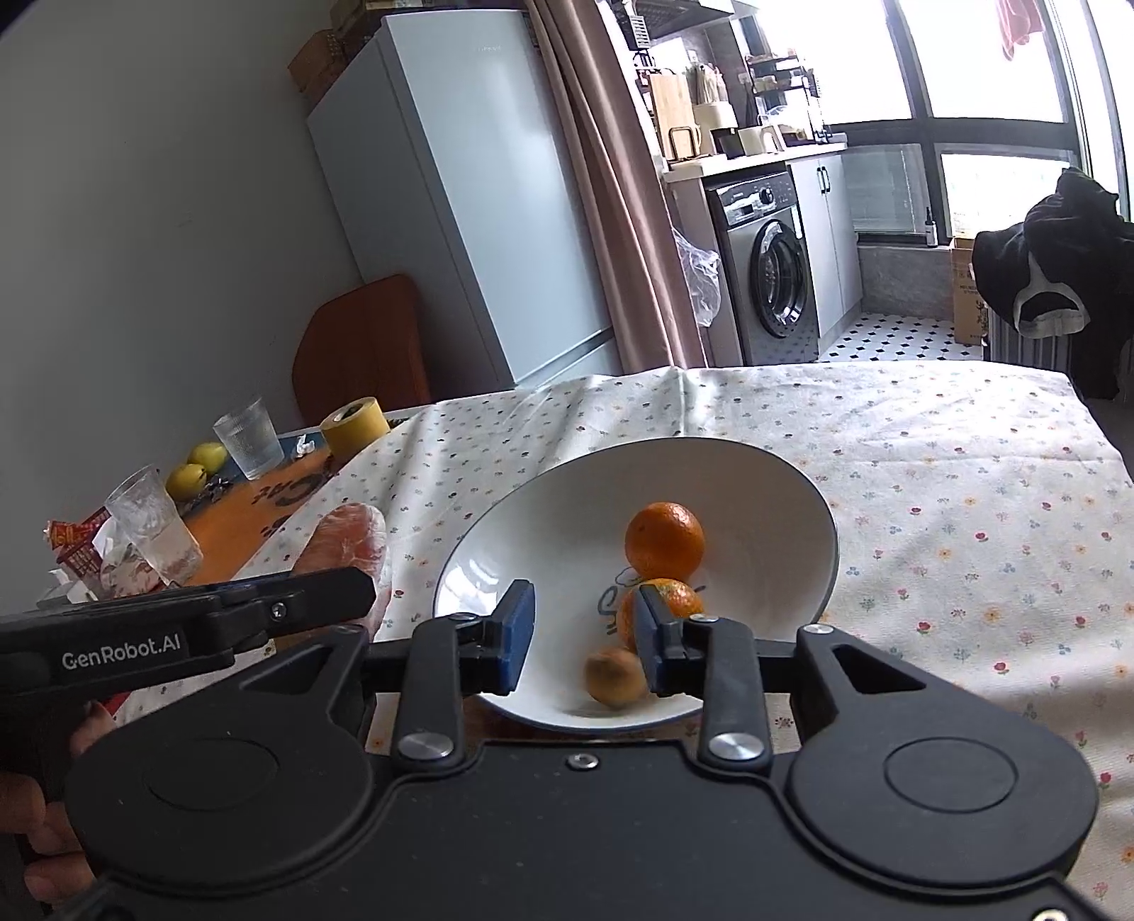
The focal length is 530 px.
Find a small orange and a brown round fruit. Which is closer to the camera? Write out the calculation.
Small orange: at (663, 535), depth ≈ 25.9 cm
Brown round fruit: at (616, 679), depth ≈ 20.9 cm
Depths: 20.9 < 25.9
Closer: brown round fruit
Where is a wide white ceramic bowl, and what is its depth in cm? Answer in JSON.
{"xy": [770, 564], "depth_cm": 25.2}
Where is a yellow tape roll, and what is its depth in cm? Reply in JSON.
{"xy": [360, 424], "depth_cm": 57.8}
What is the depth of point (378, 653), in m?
0.086
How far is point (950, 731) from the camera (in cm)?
4.9
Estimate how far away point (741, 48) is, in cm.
200.9
